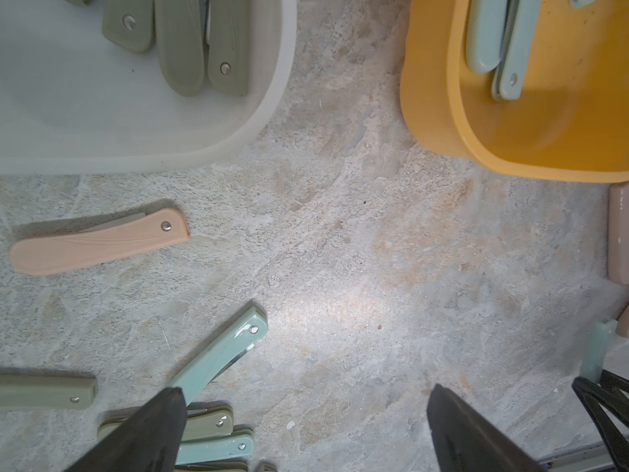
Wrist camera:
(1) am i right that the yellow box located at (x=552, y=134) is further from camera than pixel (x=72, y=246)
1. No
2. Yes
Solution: 2
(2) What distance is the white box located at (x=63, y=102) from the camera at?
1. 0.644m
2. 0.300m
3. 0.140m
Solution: 3
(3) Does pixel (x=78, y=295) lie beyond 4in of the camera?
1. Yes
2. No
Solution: 1
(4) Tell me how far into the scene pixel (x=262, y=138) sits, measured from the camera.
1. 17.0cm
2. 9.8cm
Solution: 1
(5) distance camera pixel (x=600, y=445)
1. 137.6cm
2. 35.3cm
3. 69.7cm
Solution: 2
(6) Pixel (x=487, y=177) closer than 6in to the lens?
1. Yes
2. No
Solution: 2
